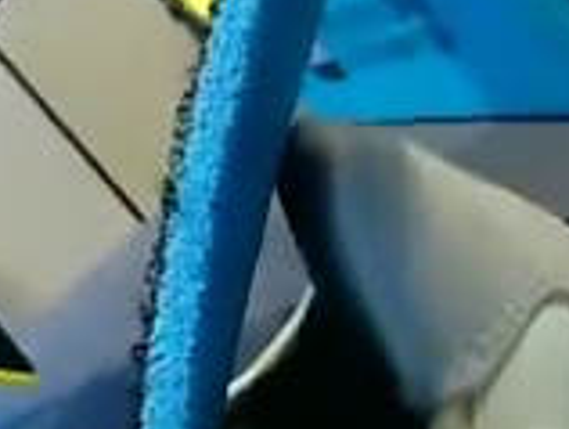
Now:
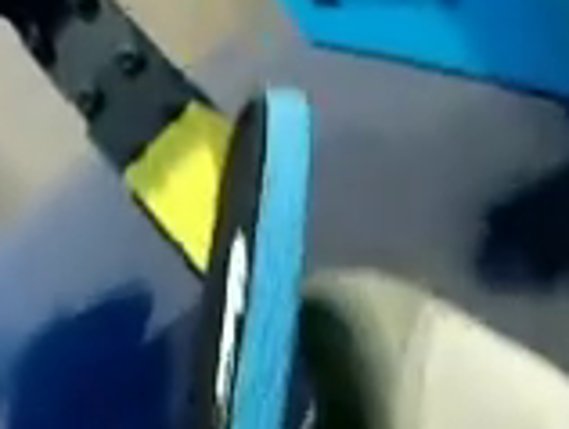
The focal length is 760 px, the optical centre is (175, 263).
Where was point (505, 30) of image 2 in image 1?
[498, 59]
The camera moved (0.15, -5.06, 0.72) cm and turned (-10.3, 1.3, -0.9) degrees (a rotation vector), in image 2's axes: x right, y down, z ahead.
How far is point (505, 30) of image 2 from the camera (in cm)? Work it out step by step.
Match in image 1: (498, 59)
Lens distortion: too large to triangulate
Depth by eye ≈ 32.2 cm
